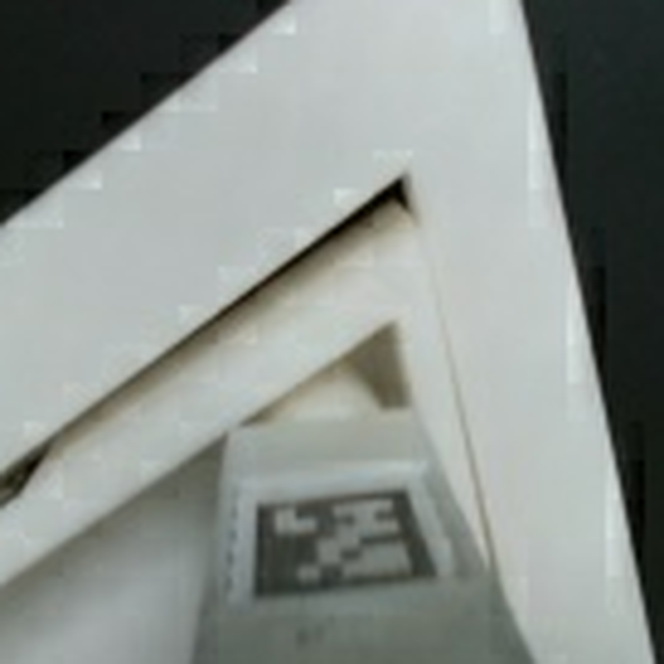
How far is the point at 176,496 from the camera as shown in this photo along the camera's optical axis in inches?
5.73

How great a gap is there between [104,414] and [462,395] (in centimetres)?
5.7

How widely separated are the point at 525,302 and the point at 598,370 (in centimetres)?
3.9

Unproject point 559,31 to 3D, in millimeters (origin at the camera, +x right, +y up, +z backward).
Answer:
(41, 31, -142)

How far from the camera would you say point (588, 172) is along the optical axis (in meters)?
0.144

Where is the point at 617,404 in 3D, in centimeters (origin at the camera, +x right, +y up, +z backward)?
(5.5, -0.8, -14.9)

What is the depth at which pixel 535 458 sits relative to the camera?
0.119 meters

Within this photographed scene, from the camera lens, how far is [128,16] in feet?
0.457

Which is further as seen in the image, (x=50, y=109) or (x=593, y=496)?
(x=50, y=109)

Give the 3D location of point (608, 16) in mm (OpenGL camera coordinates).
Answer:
(50, 32, -142)

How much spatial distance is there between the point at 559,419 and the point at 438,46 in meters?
0.037

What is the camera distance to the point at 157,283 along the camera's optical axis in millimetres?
116

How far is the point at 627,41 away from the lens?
0.142 metres

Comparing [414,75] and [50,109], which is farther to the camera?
[50,109]

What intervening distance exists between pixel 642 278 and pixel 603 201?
11 millimetres

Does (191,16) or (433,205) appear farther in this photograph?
(191,16)

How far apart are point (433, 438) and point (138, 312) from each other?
4.7cm

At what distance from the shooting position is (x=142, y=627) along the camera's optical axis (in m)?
0.149

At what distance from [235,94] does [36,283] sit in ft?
0.114

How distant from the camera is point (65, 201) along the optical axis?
0.114m

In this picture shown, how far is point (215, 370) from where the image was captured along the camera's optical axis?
0.117m
